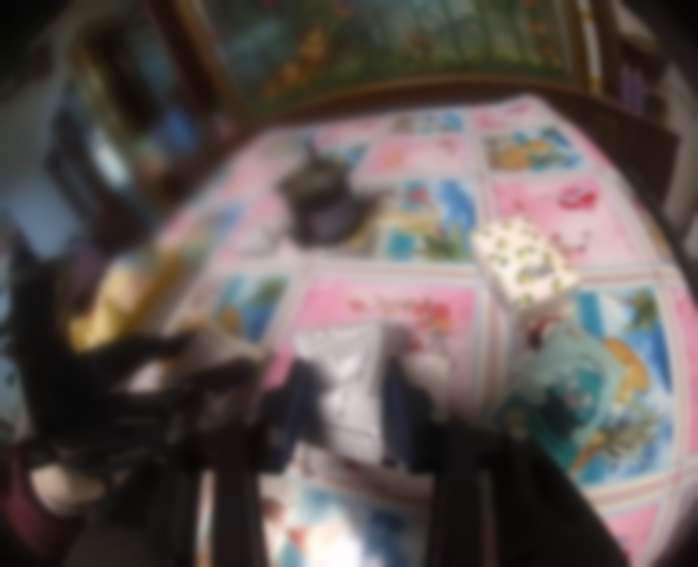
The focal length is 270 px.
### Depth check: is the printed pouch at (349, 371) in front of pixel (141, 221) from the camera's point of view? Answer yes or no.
Yes.

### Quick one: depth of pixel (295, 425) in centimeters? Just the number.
8.5

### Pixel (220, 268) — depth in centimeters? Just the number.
28.0

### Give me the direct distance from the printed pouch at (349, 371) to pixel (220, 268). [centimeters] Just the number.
22.3

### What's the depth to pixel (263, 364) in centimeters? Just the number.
18.1

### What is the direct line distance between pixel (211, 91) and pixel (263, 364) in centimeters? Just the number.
180.4

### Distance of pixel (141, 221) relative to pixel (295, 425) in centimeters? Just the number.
410.3

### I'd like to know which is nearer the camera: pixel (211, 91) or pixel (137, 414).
pixel (137, 414)

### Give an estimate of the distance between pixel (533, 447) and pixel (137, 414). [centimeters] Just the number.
15.8

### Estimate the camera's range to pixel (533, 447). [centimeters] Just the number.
5.6

